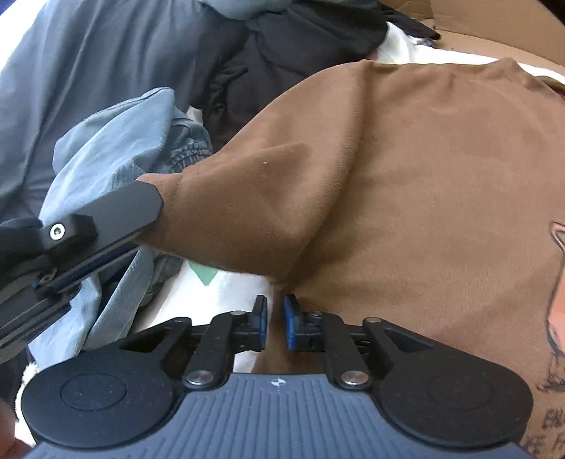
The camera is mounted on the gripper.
Estimate how far from the lens point (107,84) is.
Options: 28 centimeters | 60 centimeters
28 centimeters

Depth to the brown shirt seen at (406,170), please.
Options: 16 centimeters | 24 centimeters
16 centimeters

How far from the camera would you say point (260,329) is?
Options: 9 centimeters | 39 centimeters | 19 centimeters
9 centimeters

